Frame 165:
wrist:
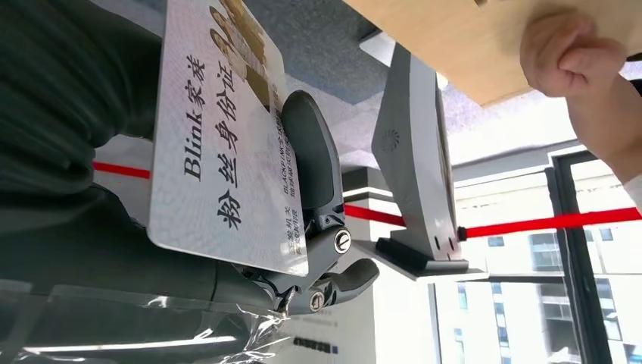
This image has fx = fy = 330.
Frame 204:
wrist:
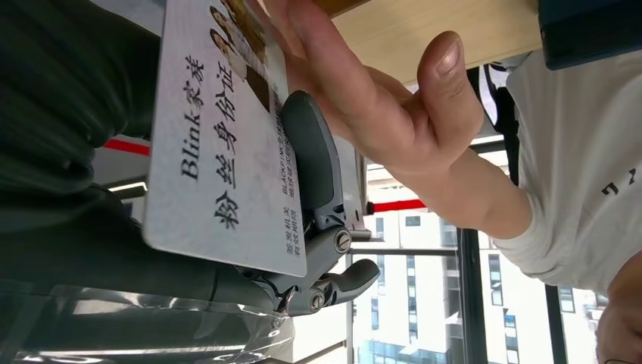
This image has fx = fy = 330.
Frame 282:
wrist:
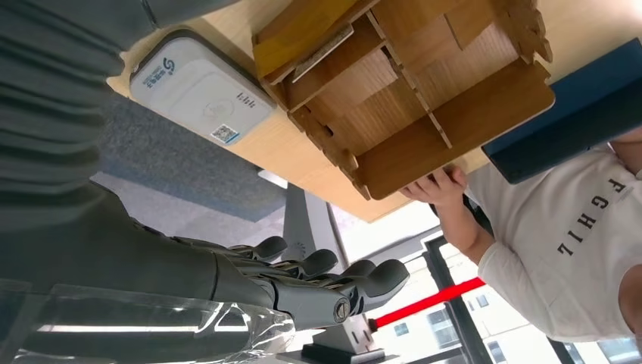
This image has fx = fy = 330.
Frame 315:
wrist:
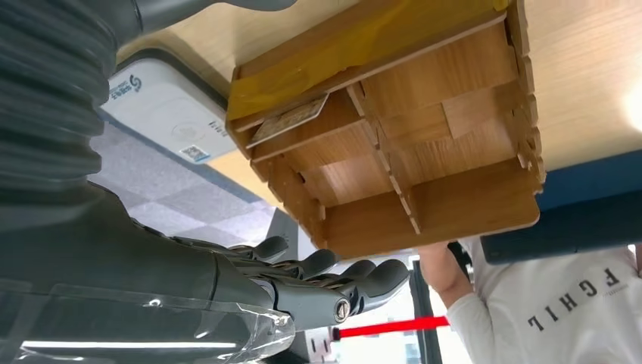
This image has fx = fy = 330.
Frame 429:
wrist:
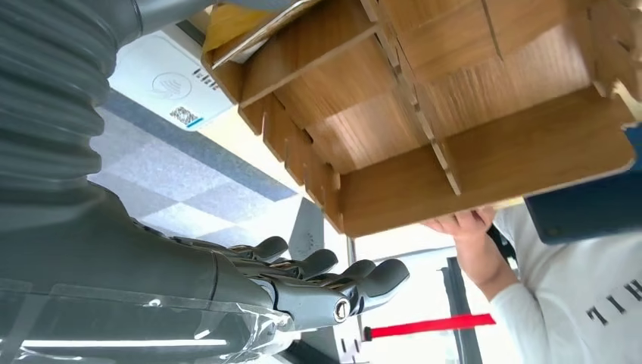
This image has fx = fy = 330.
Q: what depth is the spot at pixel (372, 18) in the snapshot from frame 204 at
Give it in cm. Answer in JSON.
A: {"estimate_cm": 41}
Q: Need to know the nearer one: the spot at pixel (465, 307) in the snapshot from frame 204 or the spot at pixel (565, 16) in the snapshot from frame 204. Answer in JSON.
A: {"estimate": "spot at pixel (565, 16) in the snapshot from frame 204"}
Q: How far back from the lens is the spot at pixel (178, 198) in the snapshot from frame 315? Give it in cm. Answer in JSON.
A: {"estimate_cm": 202}
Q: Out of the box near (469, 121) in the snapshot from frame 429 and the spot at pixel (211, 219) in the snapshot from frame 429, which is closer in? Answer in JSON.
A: {"estimate": "box near (469, 121) in the snapshot from frame 429"}
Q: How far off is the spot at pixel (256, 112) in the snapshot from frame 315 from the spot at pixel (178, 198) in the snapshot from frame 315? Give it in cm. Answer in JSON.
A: {"estimate_cm": 198}
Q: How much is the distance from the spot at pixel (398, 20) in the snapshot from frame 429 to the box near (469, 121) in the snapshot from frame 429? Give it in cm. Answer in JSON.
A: {"estimate_cm": 10}
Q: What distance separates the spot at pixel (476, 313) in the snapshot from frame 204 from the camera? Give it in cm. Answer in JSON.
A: {"estimate_cm": 295}
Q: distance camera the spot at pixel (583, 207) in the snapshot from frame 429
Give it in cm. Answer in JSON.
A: {"estimate_cm": 37}
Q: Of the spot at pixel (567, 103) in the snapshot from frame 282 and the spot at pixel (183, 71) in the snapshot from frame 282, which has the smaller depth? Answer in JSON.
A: {"estimate": "spot at pixel (183, 71) in the snapshot from frame 282"}
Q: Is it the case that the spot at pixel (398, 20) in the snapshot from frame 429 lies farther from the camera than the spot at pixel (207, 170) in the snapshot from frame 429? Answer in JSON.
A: {"estimate": false}
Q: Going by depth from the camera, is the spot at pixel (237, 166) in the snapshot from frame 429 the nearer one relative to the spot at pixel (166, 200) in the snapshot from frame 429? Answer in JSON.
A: {"estimate": true}
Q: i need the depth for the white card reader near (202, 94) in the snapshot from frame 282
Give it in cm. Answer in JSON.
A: {"estimate_cm": 29}
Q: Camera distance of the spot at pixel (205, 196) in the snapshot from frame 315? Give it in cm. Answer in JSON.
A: {"estimate_cm": 201}
